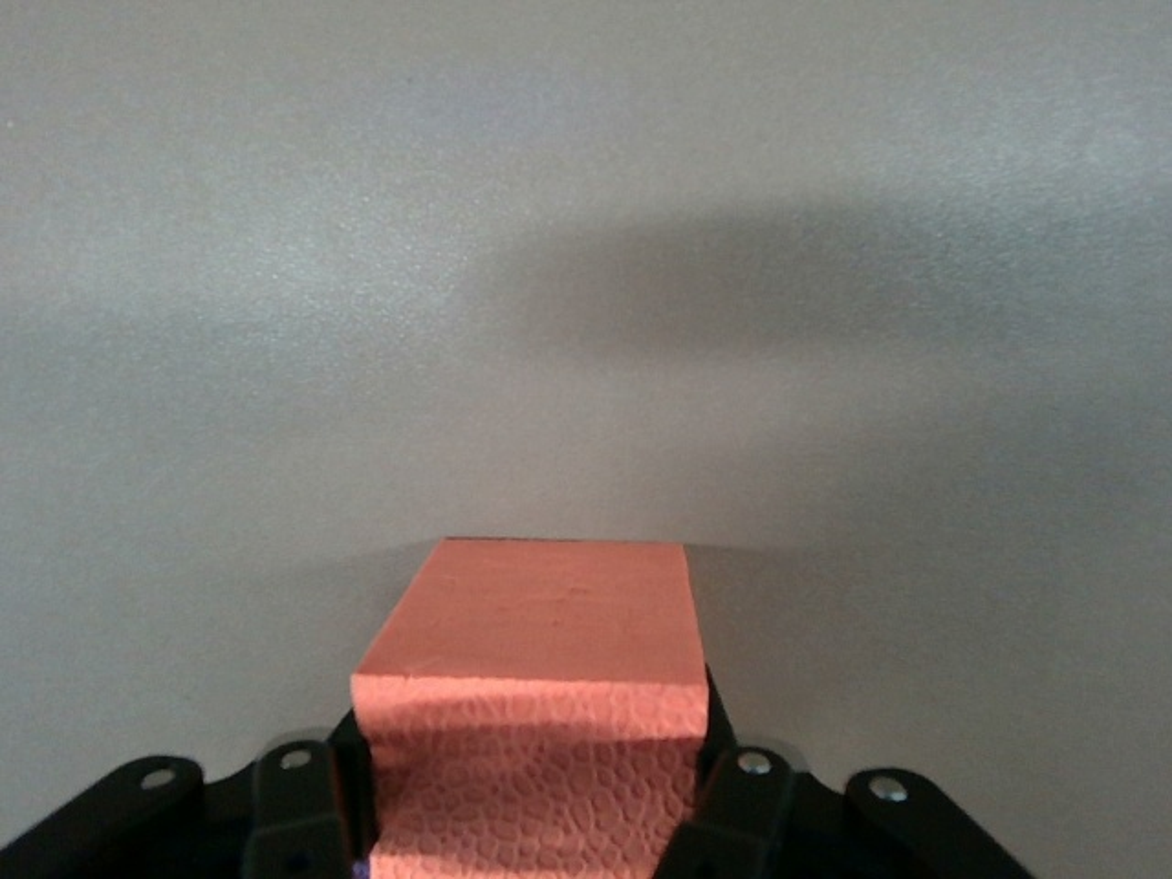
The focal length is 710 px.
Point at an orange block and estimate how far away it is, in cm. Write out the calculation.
Pixel: (531, 687)
Endpoints: (356, 709), (705, 709)
Apparent size = 705 - 356 = 349 px
Physical size ≈ 6.0 cm
Distance from the camera = focal length * physical size / apparent size = 710 * 6.0 / 349 = 12.2 cm
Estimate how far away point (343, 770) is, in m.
0.119
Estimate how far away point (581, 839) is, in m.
0.128
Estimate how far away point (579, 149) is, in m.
0.155
